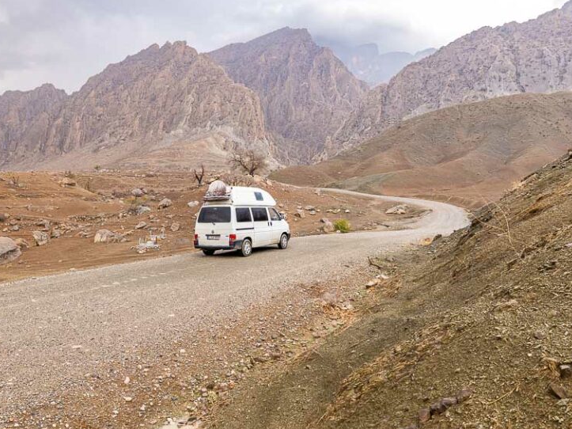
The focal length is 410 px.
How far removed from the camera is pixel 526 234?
6842 millimetres

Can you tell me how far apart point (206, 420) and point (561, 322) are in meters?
4.08

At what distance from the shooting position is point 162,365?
6.32 metres

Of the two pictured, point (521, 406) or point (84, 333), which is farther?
point (84, 333)

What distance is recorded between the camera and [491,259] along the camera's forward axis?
266 inches

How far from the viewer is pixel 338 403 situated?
4.12 m

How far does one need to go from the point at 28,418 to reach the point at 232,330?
3439 millimetres

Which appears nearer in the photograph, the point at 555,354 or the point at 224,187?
the point at 555,354

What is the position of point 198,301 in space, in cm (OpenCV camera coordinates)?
(-189, 190, 903)

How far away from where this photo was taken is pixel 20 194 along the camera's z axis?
114ft

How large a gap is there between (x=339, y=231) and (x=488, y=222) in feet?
50.9

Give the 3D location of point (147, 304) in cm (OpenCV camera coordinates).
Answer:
(-293, 190, 881)

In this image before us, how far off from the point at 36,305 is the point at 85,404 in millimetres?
4351

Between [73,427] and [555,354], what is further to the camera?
[73,427]

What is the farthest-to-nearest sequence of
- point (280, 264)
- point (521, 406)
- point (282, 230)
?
point (282, 230), point (280, 264), point (521, 406)

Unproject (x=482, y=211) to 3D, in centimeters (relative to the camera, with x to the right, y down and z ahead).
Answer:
(702, -10, 1473)

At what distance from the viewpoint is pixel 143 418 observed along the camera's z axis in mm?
5281

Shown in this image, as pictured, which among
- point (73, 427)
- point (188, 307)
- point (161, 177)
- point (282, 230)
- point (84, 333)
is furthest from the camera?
point (161, 177)

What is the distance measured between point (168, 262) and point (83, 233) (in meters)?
12.5

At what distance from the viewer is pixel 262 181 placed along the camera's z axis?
34879mm

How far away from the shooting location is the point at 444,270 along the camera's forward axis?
8.38m

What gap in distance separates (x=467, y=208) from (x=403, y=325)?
4058cm

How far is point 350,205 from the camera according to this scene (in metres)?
38.4
